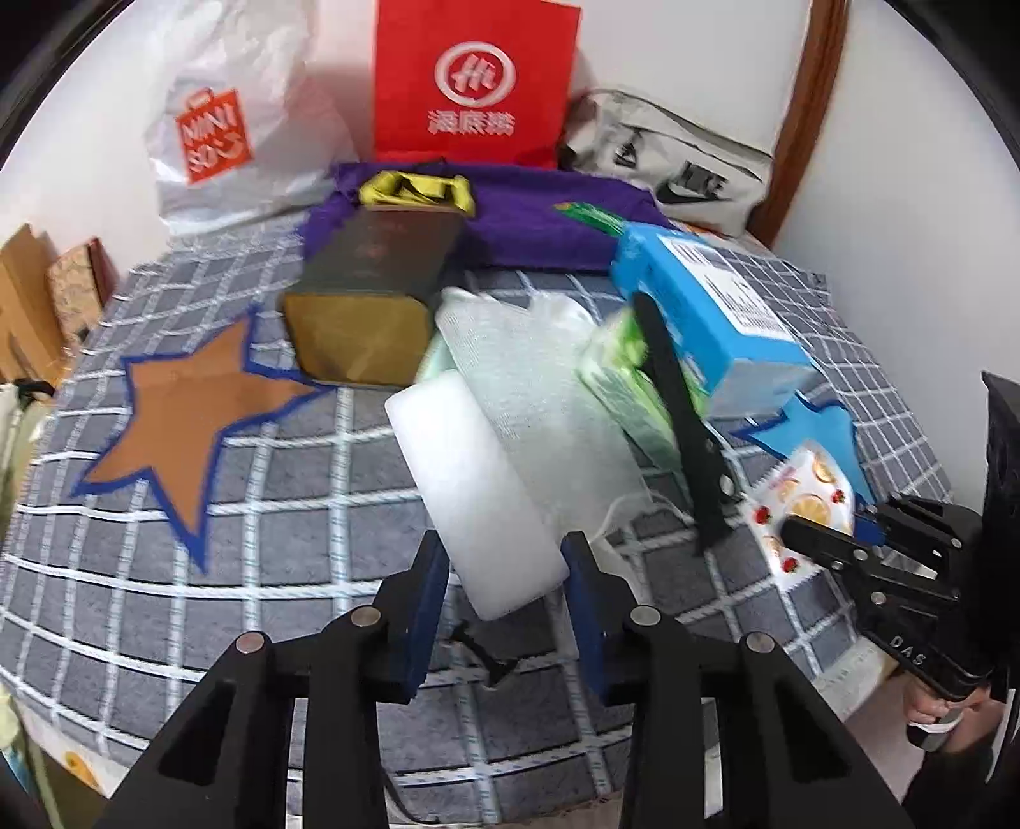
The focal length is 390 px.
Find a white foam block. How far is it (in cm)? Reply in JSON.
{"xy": [472, 485], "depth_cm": 12.4}
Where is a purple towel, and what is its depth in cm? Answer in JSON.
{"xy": [543, 217], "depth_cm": 36.5}
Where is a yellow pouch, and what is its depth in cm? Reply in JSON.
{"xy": [414, 188], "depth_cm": 32.4}
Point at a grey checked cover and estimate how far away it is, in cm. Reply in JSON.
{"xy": [267, 573], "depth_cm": 13.8}
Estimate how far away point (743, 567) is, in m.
0.169
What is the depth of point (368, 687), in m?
0.062
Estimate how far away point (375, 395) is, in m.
0.202
